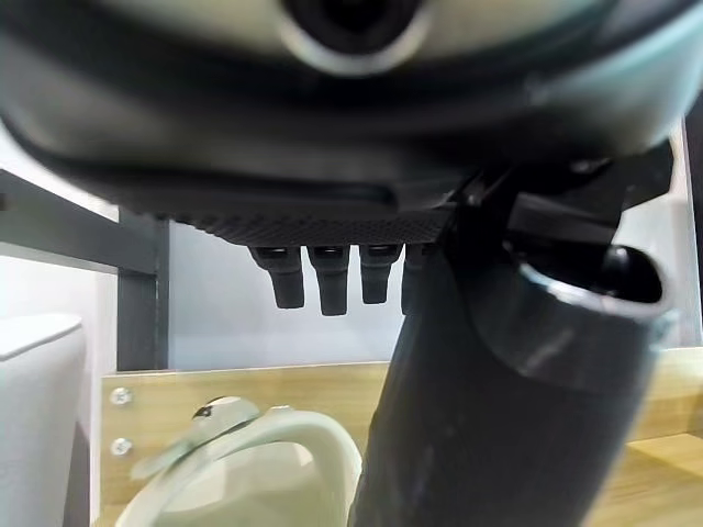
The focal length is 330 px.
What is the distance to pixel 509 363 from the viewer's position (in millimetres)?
58

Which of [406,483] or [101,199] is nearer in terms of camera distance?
[101,199]

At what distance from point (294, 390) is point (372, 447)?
0.20 m

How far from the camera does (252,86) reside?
46 mm

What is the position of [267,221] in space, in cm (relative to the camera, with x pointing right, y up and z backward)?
(-2.0, 1.2, -6.9)

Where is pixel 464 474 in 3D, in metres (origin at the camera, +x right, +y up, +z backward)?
(0.020, -0.040, -0.069)

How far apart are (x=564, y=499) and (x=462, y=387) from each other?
0.099 ft

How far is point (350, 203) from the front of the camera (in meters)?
0.06

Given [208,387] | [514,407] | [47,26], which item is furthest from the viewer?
[208,387]

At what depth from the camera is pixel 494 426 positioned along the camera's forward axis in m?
0.06

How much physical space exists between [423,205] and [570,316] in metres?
0.03

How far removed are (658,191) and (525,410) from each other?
0.04 m

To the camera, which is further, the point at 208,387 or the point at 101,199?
the point at 208,387

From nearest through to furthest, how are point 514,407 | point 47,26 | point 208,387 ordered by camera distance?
point 47,26 → point 514,407 → point 208,387

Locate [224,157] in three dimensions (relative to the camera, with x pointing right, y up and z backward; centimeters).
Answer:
(-2.2, 1.9, -5.2)

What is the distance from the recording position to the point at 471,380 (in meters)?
0.06

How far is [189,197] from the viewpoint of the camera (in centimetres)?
5.8

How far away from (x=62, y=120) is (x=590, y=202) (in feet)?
0.26

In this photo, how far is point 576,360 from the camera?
2.19 inches

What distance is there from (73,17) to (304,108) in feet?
0.09

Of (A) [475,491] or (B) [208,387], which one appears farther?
(B) [208,387]

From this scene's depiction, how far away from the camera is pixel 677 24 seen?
0.131 feet

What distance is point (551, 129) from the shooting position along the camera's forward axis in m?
0.05
